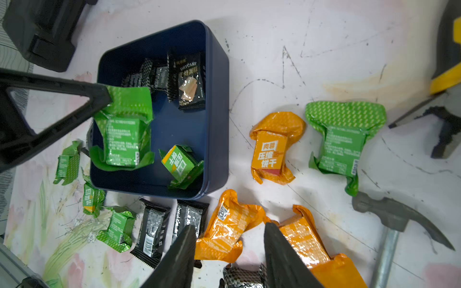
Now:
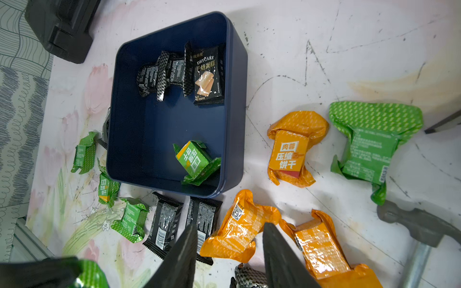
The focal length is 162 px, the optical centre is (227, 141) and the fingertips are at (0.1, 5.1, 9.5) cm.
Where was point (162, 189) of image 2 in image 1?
[149, 195]
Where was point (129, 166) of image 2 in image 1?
[115, 174]
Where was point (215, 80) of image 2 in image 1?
[198, 85]
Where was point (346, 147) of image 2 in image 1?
[321, 144]
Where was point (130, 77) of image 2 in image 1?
[114, 85]
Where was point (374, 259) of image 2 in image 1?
[352, 248]
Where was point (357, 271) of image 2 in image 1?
[336, 261]
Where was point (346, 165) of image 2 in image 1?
[322, 161]
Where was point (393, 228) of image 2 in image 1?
[367, 217]
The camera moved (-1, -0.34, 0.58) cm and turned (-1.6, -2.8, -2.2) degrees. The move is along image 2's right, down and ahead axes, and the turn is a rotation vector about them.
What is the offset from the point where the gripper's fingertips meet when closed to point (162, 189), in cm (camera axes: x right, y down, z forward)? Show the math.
In image 1: (149, 195)
Lens distortion: small
With the camera's turn undone = (149, 195) rotated by (1.6, 2.8, 2.2) degrees = (157, 186)
Shift in x = 157 − 162 = -5 px, too small to triangulate
Depth ≈ 18.3 cm
Right of the camera ≈ -7.4 cm
Down from the camera ≈ 5.1 cm
From the fingertips = (right, down, depth) − fingertips = (-7.4, 5.1, 18.3) − (0.1, 5.1, 9.5) = (-7.5, 0.0, 8.8) cm
If I closed now, would that point be between the fingertips? no
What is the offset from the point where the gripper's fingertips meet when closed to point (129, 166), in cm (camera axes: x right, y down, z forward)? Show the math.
In image 1: (115, 174)
Lens distortion: small
With the camera's turn undone = (115, 174) rotated by (1.6, 2.8, 2.2) degrees = (126, 164)
Shift in x = 126 − 129 = -3 px, too small to triangulate
Depth ≈ 25.9 cm
Right of the camera ≈ -15.7 cm
Down from the camera ≈ 3.7 cm
From the fingertips = (right, down, depth) − fingertips = (-15.7, 3.7, 25.9) − (0.1, 5.1, 9.5) = (-15.8, -1.4, 16.4) cm
If I closed now, would that point be between the fingertips? no
